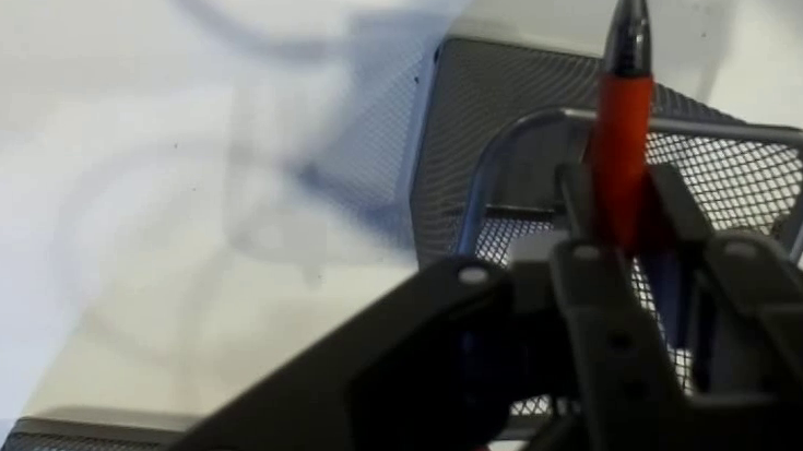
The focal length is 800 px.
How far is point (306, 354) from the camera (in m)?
0.10
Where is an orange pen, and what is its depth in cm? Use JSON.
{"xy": [622, 130], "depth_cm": 15.5}
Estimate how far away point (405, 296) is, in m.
0.12
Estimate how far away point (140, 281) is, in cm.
29.3
